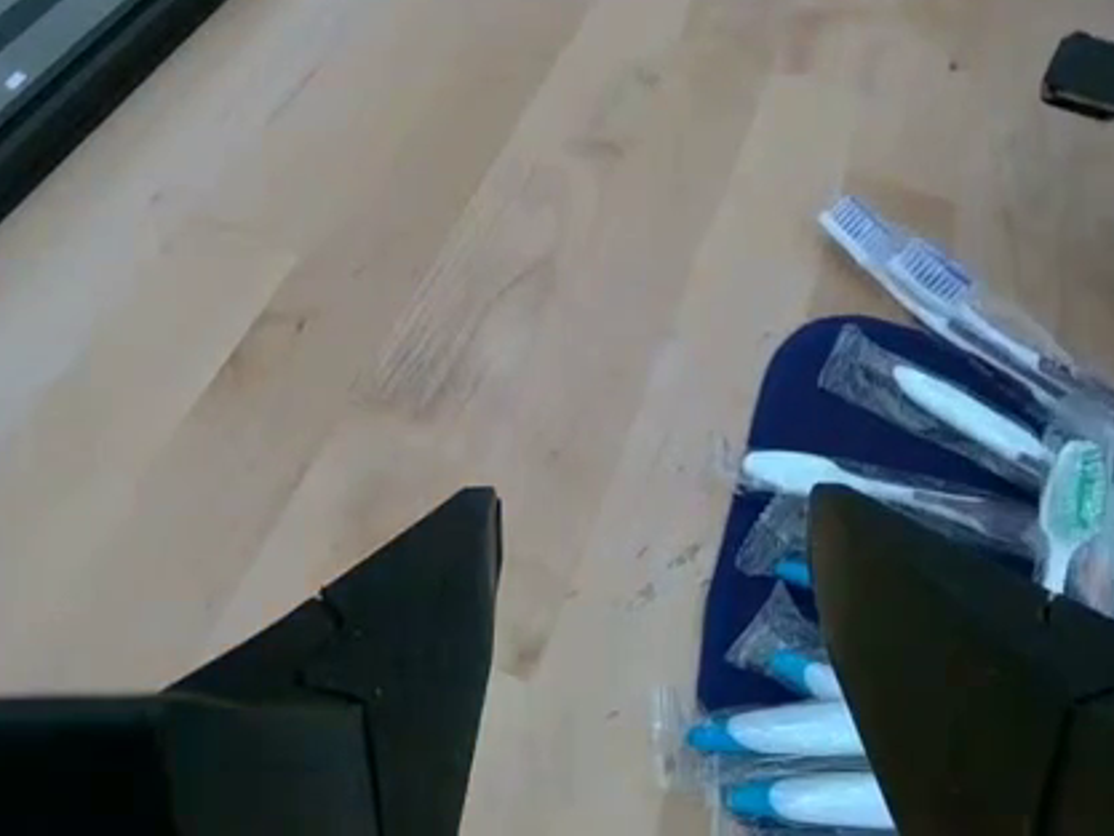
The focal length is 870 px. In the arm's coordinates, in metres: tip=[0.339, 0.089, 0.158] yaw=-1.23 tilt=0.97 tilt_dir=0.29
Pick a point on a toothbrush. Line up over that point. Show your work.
Toothbrush: pixel (818, 797)
Spot straight below the gripper: (558, 766)
Offset right in the image ~ 0.070 m
Offset up in the image ~ -0.009 m
Image right, in the arm's axes = (cos(yaw), sin(yaw)) = (cos(-1.23), sin(-1.23)) = (0.334, -0.942)
Image up, in the arm's axes = (-sin(yaw), cos(yaw)) = (0.942, 0.334)
Move = offset right * image right + offset up * image up = 0.070 * (0.334, -0.942) + (-0.009) * (0.942, 0.334) = (0.015, -0.069) m
New position = tip + move = (0.339, 0.089) + (0.015, -0.069) = (0.354, 0.020) m
Distance to move = sqrt(0.015**2 + (-0.069)**2) = 0.071 m
Lined up already (within 0.02 m)? 0.071 >= 0.02, so no
